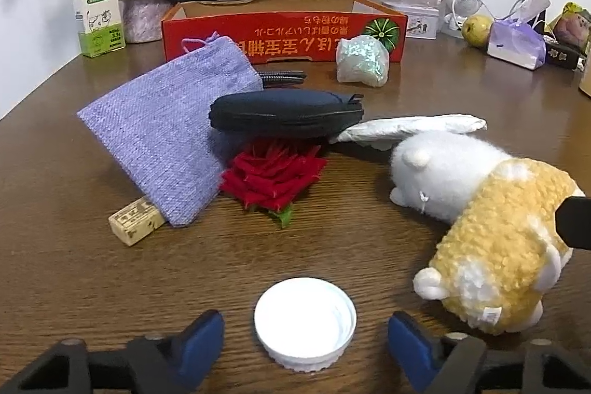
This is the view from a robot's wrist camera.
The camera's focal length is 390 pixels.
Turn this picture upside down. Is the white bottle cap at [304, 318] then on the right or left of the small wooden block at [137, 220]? Left
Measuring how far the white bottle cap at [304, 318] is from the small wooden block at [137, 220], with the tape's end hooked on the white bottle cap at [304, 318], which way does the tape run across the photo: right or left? Left
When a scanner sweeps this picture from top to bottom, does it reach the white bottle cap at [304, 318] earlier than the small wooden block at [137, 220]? No
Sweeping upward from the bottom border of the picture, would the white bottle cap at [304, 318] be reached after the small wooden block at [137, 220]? No
